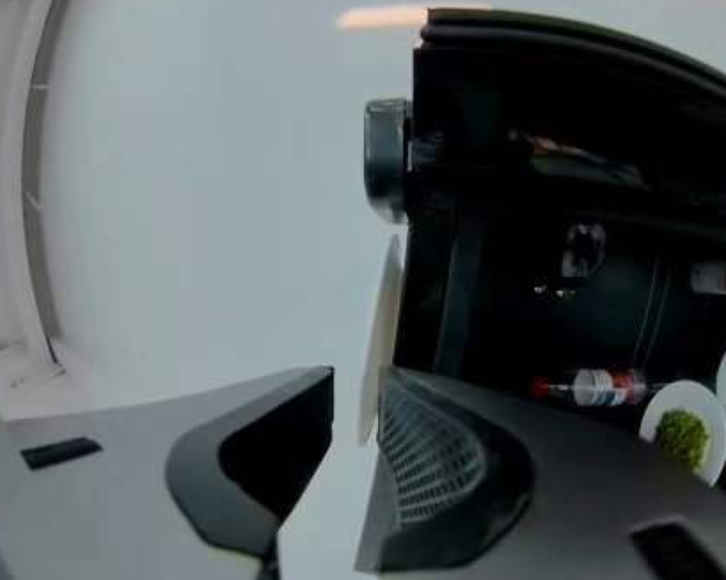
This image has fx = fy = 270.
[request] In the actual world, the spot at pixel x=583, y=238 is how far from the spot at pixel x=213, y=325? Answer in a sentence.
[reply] The straight-line distance between the spot at pixel x=583, y=238 and the spot at pixel x=213, y=325 is 72.0 centimeters.
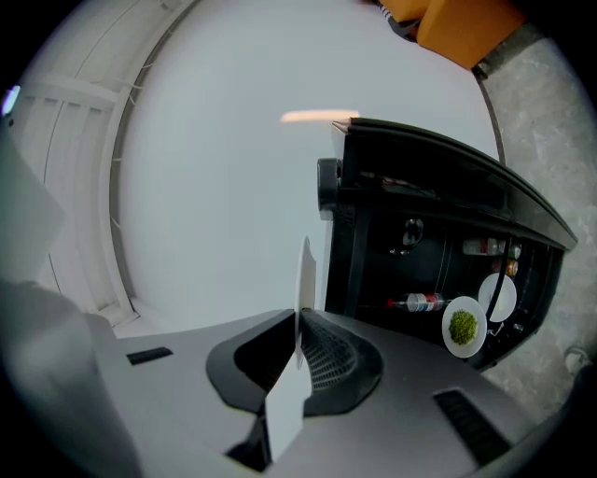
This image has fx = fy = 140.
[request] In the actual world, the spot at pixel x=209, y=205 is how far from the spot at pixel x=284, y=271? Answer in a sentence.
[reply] The straight-line distance between the spot at pixel x=209, y=205 and the spot at pixel x=284, y=271 is 43.1 centimeters.
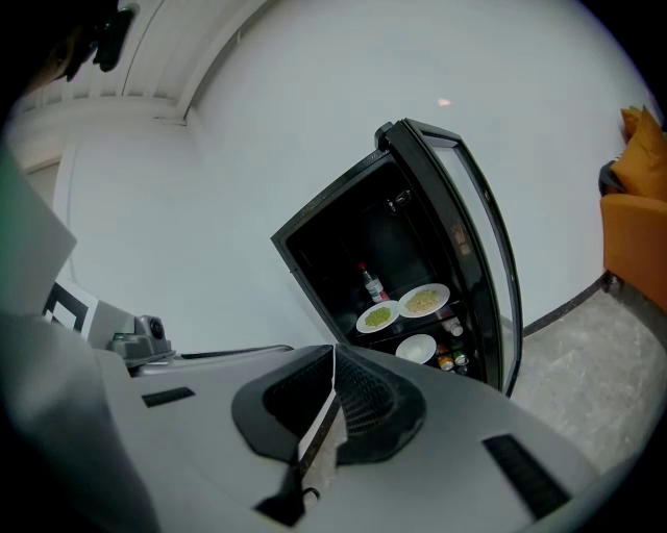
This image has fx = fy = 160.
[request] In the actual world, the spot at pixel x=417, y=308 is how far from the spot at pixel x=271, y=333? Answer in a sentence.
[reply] The straight-line distance between the spot at pixel x=417, y=308 and the spot at pixel x=271, y=333 is 80.1 centimeters.
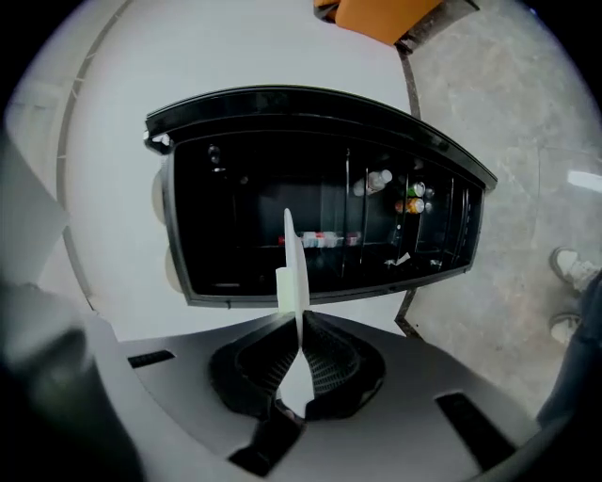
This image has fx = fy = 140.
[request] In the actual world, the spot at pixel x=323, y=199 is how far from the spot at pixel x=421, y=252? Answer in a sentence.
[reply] The straight-line distance between the spot at pixel x=323, y=199 and the spot at pixel x=421, y=252 is 49.0 centimeters.
